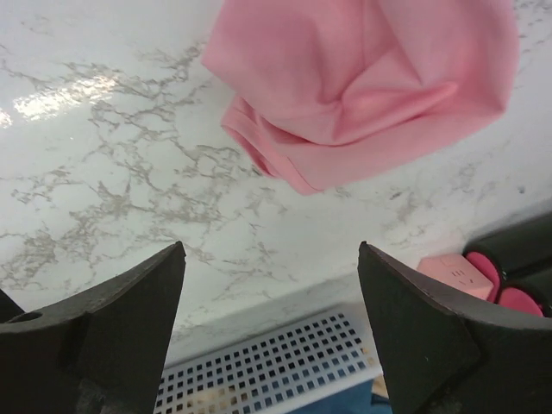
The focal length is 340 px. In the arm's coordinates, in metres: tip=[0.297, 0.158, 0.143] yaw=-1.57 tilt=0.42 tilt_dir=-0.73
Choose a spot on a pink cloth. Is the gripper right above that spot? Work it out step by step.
Pink cloth: at (354, 88)
Where the gripper would land: (219, 146)
Gap right in the image ≈ 0.095 m
Gap up in the image ≈ 0.043 m
Image right, in the arm's axes = (cos(yaw), sin(yaw)) = (cos(-1.57), sin(-1.57)) = (0.001, -1.000)
Image up, in the arm's axes = (-sin(yaw), cos(yaw)) = (1.000, 0.001)
Move = gap right × image right + gap up × image up = 0.095 × (0.001, -1.000) + 0.043 × (1.000, 0.001) = (0.043, -0.095) m
New position = tip + move = (0.297, 0.158) + (0.043, -0.095) = (0.340, 0.063) m
Length of the move = √(0.043² + (-0.095)²) = 0.104 m
Lined up (within 0.02 m)? 0.104 ≥ 0.02, so no
